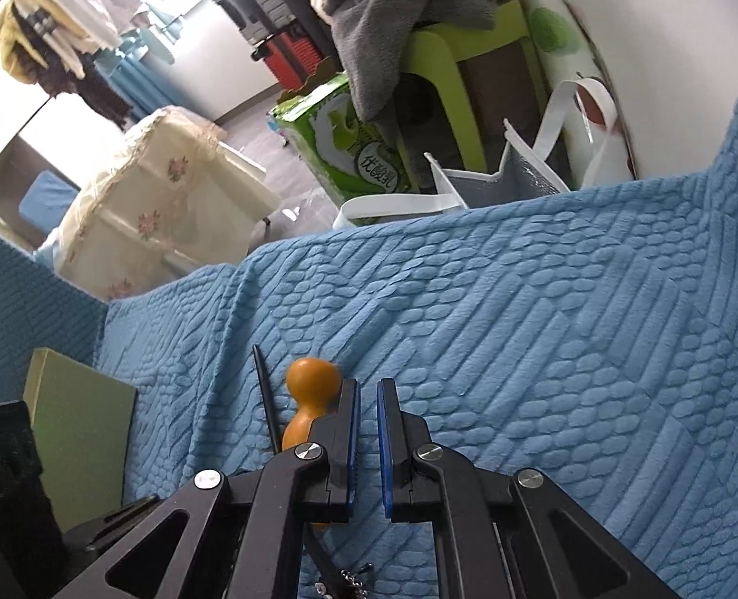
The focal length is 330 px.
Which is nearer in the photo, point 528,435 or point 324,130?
point 528,435

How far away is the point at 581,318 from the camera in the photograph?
13.6cm

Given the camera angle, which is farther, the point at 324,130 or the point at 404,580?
the point at 324,130

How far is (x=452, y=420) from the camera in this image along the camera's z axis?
142 mm

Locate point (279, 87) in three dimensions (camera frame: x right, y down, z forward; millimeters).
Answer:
(-621, -1489, 1846)

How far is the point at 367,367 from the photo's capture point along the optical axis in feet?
0.562

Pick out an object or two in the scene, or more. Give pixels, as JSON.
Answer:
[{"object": "green box", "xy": [83, 428]}]

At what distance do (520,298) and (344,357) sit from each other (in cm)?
10.0

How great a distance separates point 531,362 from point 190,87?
2.722 m

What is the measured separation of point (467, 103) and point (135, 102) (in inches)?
98.02

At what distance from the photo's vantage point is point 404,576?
0.111m

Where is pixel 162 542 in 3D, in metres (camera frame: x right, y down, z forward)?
(-0.045, 0.053, 0.044)

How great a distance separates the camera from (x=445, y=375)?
6.02 inches

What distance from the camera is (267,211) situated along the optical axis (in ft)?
2.763

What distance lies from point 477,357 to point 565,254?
0.252ft

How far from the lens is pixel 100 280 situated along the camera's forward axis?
440mm

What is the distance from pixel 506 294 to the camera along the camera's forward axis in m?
0.158

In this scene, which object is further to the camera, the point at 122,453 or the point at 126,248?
the point at 126,248
